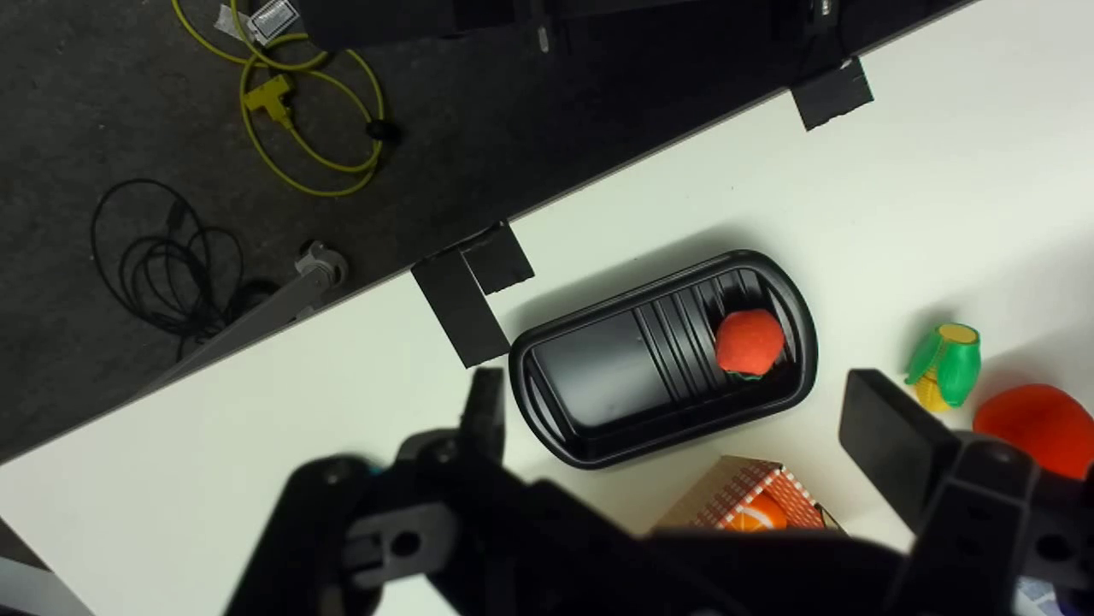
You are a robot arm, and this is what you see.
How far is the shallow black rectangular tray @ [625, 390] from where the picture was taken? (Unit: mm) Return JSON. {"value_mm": 583}
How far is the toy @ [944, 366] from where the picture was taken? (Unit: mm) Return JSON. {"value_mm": 482}
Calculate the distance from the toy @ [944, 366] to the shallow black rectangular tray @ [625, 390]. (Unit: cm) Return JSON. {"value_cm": 25.5}
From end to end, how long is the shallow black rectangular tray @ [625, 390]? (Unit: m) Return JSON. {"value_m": 0.261}
